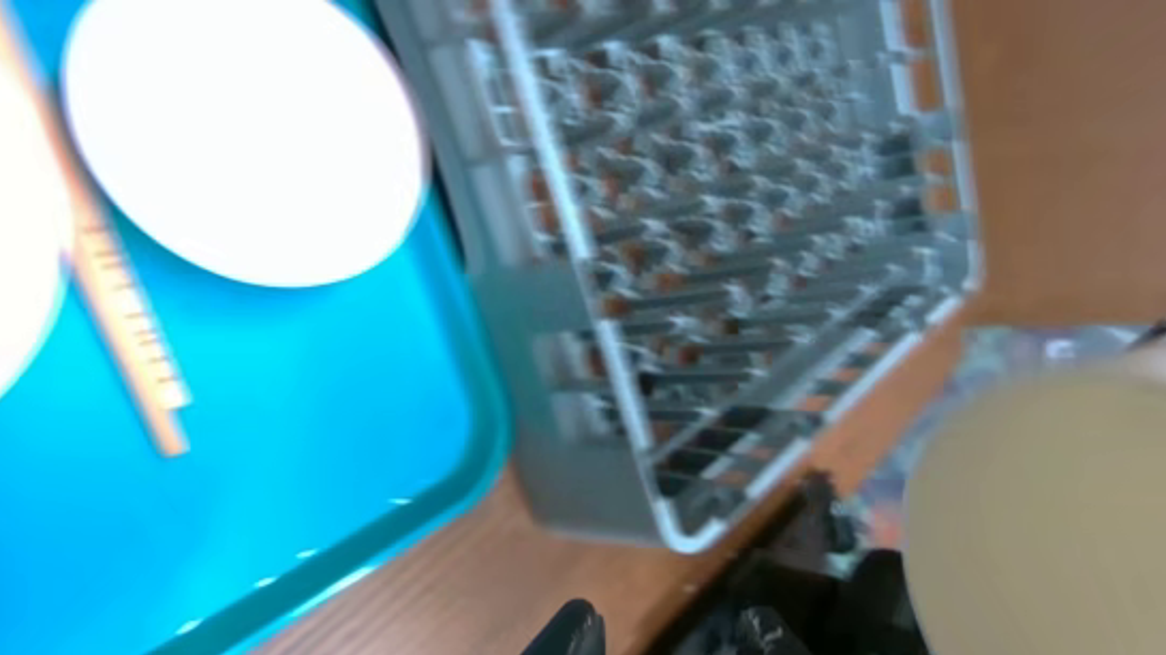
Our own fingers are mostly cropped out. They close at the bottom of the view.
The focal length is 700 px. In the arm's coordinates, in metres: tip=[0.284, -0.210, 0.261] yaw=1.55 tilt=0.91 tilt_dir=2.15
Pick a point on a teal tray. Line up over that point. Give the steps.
Teal tray: at (159, 557)
Going straight down, the gripper lands at: (182, 470)
Offset right in the image: about -0.007 m
Offset up in the image: about -0.035 m
Image right, in the arm's axes = (cos(yaw), sin(yaw)) = (cos(1.55), sin(1.55)) = (0.021, 1.000)
Image up, in the arm's axes = (-sin(yaw), cos(yaw)) = (-1.000, 0.021)
Move = offset right * image right + offset up * image up = -0.007 * (0.021, 1.000) + (-0.035) * (-1.000, 0.021) = (0.035, -0.008) m
Target = tip + move = (0.284, -0.210) + (0.035, -0.008) = (0.319, -0.218) m
Distance to move = sqrt(0.035^2 + (-0.008)^2) = 0.036 m
Lined up before the move (within 0.02 m)? 0.036 >= 0.02, so no
